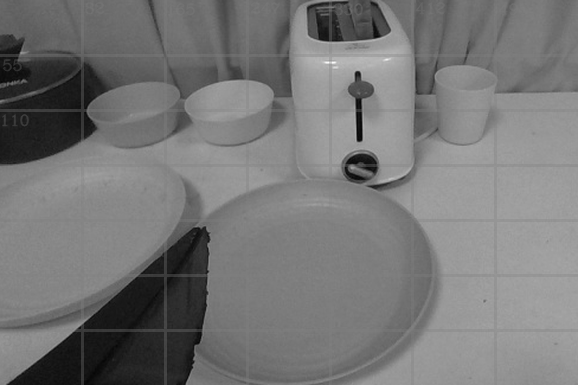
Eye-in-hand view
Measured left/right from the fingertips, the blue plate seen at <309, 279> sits 0.039 m left.
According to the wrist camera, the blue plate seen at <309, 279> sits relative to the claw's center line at 0.257 m down.
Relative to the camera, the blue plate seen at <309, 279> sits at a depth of 0.417 m.
